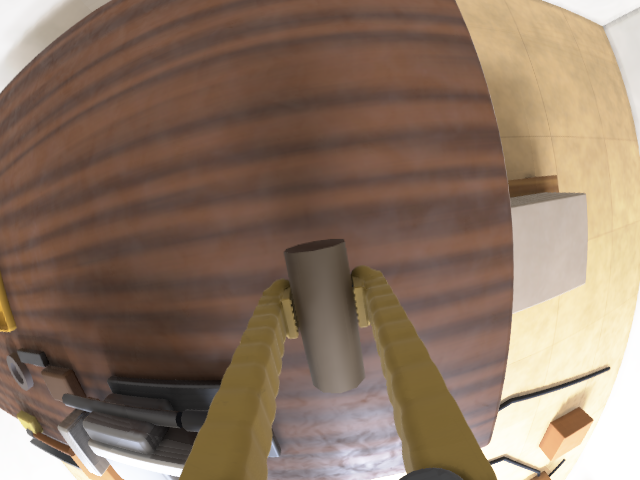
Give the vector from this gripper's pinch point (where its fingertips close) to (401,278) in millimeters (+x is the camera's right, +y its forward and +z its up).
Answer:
(87, 70, 5)

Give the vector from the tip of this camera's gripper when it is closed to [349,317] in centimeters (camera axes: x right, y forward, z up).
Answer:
(1.8, -2.7, -1.0)

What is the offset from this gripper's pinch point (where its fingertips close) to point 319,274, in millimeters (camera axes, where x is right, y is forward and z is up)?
(-4, -40, 25)

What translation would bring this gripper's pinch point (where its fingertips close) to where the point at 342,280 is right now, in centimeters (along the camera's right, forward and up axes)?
(1.2, -3.2, 1.9)

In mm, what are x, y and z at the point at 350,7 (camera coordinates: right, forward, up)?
(37, 253, 281)

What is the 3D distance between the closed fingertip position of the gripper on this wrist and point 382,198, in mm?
125

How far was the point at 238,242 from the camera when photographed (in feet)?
0.964

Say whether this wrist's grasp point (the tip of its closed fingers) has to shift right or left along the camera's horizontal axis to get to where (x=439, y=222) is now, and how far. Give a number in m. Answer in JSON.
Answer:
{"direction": "right", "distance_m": 0.129}

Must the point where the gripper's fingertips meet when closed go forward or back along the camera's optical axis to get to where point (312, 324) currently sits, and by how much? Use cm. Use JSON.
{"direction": "back", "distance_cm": 3.1}

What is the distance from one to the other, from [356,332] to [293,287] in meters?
0.061

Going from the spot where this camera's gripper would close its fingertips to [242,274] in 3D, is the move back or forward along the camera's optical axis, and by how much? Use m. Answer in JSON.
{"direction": "forward", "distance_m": 0.070}

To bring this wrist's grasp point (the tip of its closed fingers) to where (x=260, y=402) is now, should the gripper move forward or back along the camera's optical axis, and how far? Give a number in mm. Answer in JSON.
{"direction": "back", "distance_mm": 135}

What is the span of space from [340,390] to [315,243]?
4.78 inches

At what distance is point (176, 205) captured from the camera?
28.8 centimetres

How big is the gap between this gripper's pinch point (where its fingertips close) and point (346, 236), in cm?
8.6

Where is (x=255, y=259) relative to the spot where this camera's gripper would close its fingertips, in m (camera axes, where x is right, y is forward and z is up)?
(-0.074, 0.068, 0.027)

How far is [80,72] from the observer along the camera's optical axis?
258 millimetres

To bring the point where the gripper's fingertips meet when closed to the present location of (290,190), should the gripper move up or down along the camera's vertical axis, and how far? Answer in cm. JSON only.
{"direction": "up", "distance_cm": 10.0}

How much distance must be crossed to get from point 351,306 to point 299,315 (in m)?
0.040

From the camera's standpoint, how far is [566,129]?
39.76 inches
